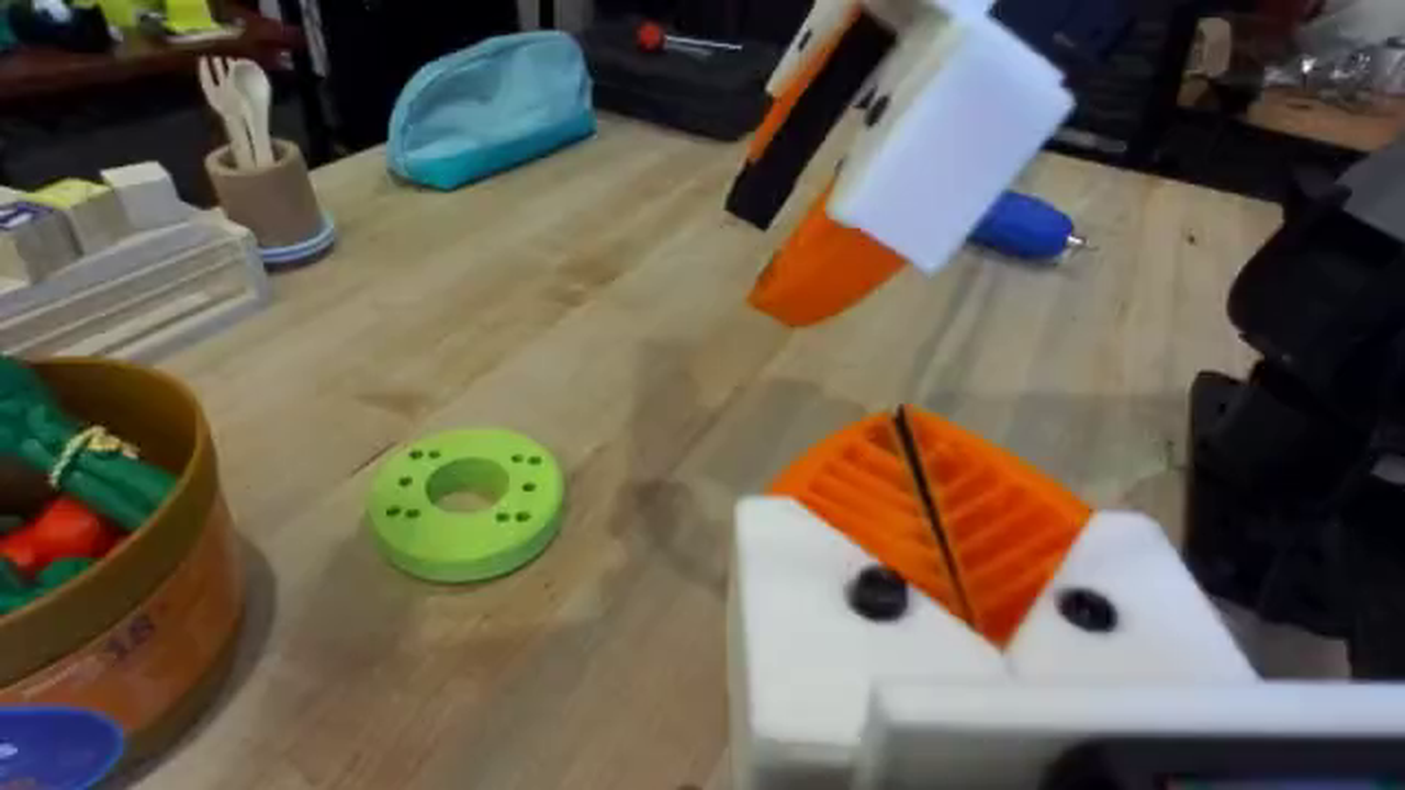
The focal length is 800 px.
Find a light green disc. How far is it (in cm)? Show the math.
Position in the image: (451, 545)
Opposite edges: (369, 504), (560, 504)
Apparent size = 560 - 369 = 191 px
Real size ~ 8.5 cm
Distance from the camera = focal length * real size / apparent size = 800 * 8.5 / 191 = 35.6 cm
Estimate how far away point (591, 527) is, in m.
0.383
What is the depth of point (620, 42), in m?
0.840
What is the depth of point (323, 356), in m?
0.477
